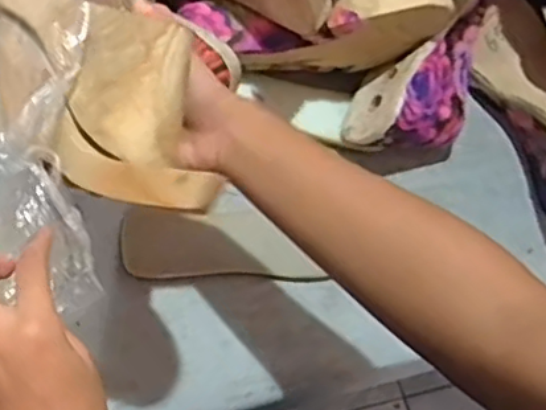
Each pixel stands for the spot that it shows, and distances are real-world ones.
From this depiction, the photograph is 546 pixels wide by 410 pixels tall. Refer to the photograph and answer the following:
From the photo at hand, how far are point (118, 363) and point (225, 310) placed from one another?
0.323ft

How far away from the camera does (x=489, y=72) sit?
711 millimetres

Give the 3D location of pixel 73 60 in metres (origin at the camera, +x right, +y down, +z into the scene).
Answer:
(-0.122, -0.087, 0.438)

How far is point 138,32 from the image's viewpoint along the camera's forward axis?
441 millimetres

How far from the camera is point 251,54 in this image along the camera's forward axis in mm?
651

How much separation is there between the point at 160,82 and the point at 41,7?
110 millimetres

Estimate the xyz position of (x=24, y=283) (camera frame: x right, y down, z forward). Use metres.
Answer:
(-0.128, 0.040, 0.361)

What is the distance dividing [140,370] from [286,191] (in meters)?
0.210

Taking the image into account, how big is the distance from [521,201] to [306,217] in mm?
293

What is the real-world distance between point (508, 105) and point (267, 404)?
0.334 meters

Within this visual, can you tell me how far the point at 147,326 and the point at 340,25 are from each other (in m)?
0.284

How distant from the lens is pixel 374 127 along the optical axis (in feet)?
2.081

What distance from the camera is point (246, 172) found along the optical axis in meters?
0.484

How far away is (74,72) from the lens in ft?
1.438

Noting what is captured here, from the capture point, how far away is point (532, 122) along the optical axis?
0.689m

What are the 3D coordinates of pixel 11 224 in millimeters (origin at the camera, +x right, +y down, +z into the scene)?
(-157, 11, 422)

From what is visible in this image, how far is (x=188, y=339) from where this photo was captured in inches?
23.54

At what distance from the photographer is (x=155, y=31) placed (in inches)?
17.15
